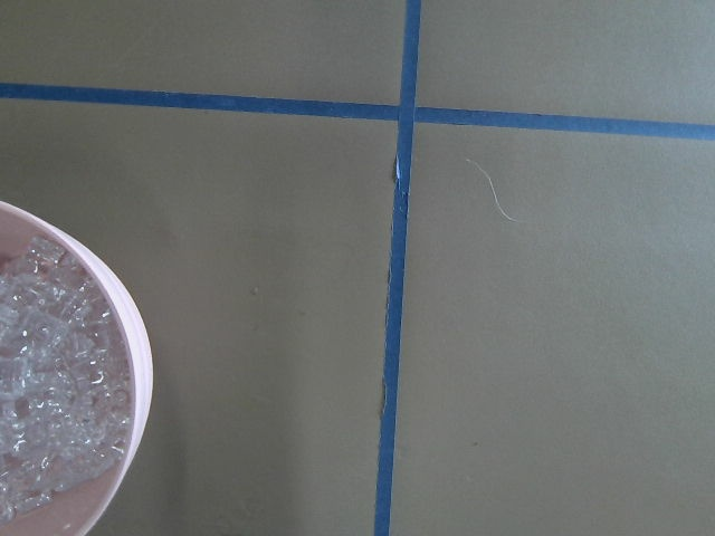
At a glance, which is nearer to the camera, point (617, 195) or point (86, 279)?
point (86, 279)

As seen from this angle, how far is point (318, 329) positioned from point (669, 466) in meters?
0.255

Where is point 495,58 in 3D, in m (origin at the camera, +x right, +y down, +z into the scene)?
(0.092, -0.140, 0.347)

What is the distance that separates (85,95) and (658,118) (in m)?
0.385

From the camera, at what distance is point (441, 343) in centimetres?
34.7

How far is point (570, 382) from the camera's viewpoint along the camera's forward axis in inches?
13.72

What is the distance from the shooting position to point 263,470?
34.6cm

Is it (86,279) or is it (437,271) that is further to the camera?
(437,271)

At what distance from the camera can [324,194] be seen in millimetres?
346

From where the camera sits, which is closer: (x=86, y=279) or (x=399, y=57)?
(x=86, y=279)

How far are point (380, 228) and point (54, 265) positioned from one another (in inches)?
7.93

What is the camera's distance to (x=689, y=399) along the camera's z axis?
0.349m

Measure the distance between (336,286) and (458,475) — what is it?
5.96 inches

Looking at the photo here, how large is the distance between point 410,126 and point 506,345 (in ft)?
0.528

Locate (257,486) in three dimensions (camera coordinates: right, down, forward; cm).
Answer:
(-6.8, 14.8, 34.7)

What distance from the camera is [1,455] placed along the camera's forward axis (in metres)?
0.298

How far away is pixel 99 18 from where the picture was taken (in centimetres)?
34.5

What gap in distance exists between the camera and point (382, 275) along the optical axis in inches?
13.65

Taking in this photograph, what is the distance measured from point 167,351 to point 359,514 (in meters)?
0.169

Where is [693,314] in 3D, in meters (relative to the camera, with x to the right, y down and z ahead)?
(0.226, 0.033, 0.349)

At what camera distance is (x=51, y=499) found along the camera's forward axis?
298mm
